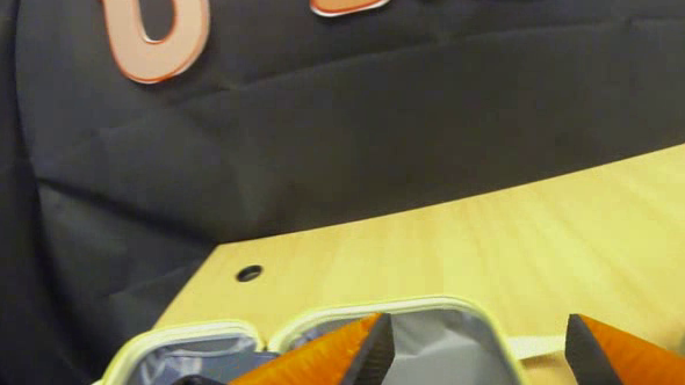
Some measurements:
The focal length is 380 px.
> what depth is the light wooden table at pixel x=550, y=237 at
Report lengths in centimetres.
46.9 centimetres
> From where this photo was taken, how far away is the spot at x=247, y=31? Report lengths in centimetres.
54.0 centimetres
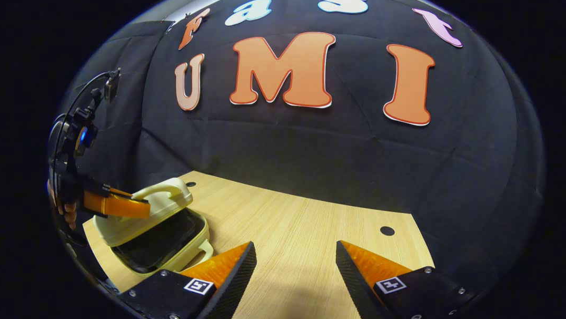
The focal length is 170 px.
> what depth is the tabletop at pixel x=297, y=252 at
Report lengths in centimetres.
37.8 centimetres
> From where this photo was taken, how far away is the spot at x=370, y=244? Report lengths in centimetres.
38.5 centimetres
